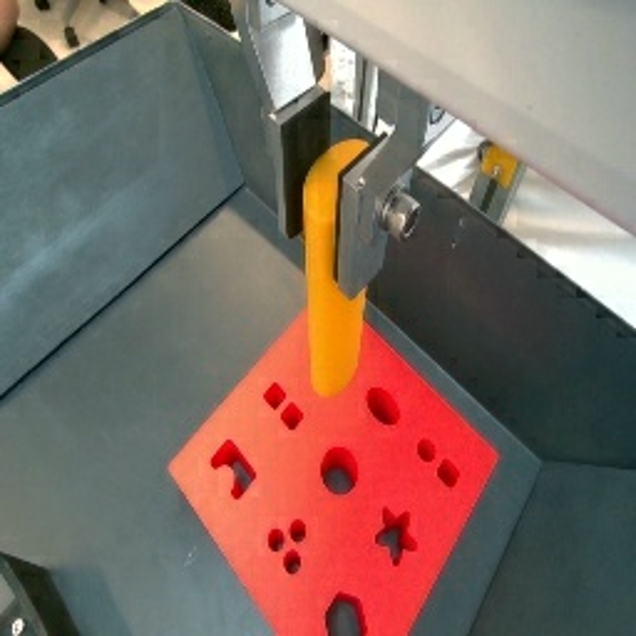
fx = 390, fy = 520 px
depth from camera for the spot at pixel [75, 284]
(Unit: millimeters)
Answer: About 482 mm.
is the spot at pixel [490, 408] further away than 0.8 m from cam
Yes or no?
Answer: No.
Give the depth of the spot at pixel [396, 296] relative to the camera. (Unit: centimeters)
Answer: About 47.3 cm.
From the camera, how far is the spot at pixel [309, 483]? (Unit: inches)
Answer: About 14.3 in.
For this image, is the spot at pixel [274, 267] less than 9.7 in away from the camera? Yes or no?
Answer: No.
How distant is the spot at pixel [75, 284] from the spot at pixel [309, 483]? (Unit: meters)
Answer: About 0.349 m.
